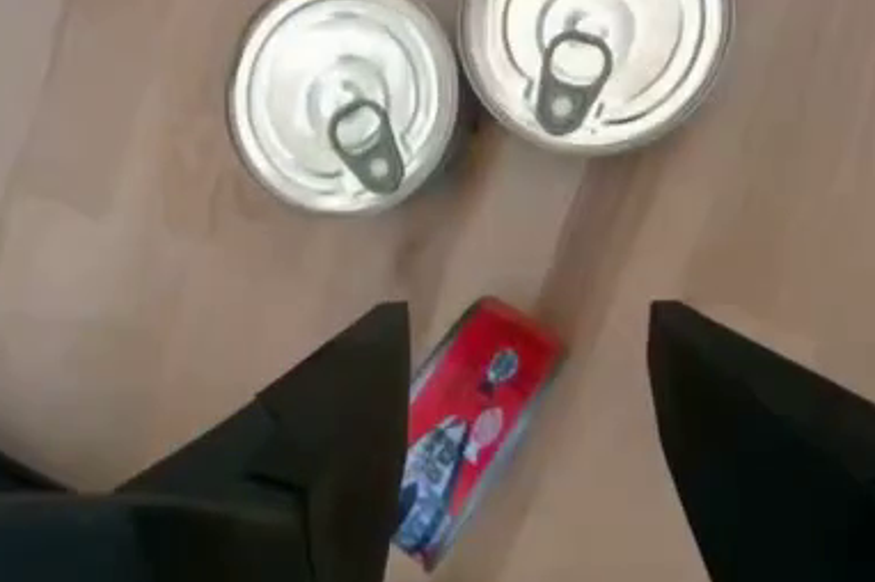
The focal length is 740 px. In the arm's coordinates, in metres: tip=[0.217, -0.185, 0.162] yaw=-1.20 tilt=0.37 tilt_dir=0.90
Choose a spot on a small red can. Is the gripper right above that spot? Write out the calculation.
Small red can: pixel (468, 409)
Where the gripper would land: (568, 249)
Gap right in the image ≈ -0.024 m
Gap up in the image ≈ -0.039 m
Image right, in the arm's axes = (cos(yaw), sin(yaw)) = (cos(-1.20), sin(-1.20)) = (0.362, -0.932)
Image up, in the arm's axes = (-sin(yaw), cos(yaw)) = (0.932, 0.362)
Move = gap right × image right + gap up × image up = -0.024 × (0.362, -0.932) + (-0.039) × (0.932, 0.362) = (-0.045, 0.008) m
Goal = tip + move = (0.217, -0.185) + (-0.045, 0.008) = (0.172, -0.177) m
Length of the move = √((-0.045)² + 0.008²) = 0.046 m
Lined up (within 0.02 m)? 0.046 ≥ 0.02, so no
